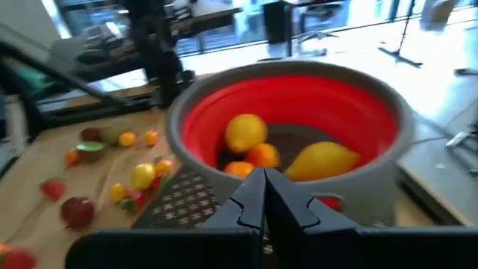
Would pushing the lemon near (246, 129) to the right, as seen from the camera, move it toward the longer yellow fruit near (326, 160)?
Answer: yes
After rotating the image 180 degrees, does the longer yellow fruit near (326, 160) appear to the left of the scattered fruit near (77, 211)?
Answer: yes
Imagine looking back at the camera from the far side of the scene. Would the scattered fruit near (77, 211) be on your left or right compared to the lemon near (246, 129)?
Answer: right
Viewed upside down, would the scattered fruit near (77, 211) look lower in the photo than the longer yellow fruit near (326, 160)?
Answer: no
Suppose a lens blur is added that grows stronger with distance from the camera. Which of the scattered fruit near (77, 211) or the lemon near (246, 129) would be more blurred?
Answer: the scattered fruit
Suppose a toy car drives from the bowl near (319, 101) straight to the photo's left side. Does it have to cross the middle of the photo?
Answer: yes
